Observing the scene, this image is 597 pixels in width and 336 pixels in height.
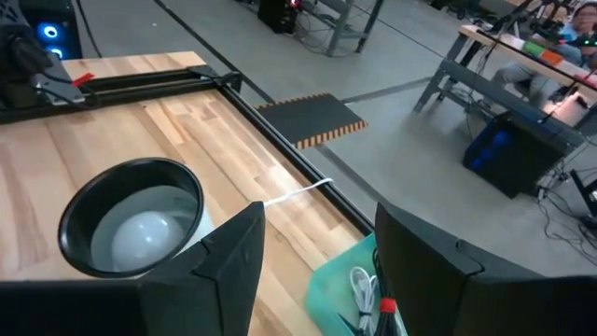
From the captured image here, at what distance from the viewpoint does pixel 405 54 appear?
4262 mm

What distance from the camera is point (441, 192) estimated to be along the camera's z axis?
2198mm

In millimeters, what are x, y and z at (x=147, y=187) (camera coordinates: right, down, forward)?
(-142, 20, 289)

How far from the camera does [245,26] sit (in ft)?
11.303

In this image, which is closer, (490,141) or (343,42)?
(490,141)

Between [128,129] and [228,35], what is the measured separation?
2906 mm

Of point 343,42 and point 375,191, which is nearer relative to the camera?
point 375,191

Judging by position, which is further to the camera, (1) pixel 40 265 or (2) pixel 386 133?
(2) pixel 386 133

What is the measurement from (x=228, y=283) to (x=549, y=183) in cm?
320.7

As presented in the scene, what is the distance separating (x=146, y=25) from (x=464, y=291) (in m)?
3.434

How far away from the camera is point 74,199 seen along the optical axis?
245 millimetres

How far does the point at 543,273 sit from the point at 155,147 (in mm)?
2319

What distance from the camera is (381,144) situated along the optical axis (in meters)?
2.461

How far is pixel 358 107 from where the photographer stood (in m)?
2.806

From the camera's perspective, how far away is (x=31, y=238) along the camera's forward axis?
1.255ft

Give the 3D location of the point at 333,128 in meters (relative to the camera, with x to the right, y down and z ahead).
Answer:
(0.285, -0.295, 2.358)

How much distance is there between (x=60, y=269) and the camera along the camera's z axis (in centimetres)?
36.7
